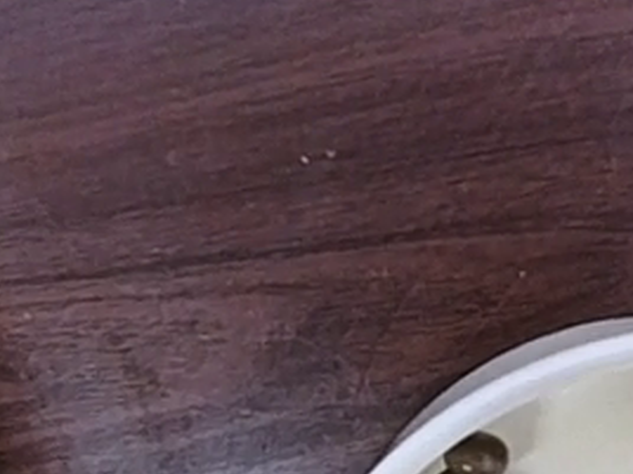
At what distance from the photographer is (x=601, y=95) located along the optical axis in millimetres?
146

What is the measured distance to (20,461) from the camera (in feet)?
0.55

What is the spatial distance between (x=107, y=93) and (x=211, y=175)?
31mm

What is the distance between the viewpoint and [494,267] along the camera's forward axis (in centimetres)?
14.8

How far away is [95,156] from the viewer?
0.17 meters

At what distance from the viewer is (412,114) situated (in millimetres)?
153

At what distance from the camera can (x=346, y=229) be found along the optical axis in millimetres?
155

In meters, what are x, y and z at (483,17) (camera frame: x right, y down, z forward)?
(0.032, -0.043, 0.151)

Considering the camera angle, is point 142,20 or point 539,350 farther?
point 142,20

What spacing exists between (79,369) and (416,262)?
7.5cm

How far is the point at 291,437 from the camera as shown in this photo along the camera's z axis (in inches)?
6.11

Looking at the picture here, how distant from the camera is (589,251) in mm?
145

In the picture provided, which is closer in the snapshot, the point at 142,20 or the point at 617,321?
the point at 617,321

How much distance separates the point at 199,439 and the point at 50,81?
0.08m

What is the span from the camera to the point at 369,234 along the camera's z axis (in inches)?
6.05

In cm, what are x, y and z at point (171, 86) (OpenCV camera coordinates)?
(-3.1, -3.1, 16.4)

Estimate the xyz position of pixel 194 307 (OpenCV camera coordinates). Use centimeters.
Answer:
(-2.5, 1.4, 16.0)

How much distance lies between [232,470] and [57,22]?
104 mm

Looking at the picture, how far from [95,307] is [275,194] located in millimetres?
46

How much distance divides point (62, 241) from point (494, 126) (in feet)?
0.31
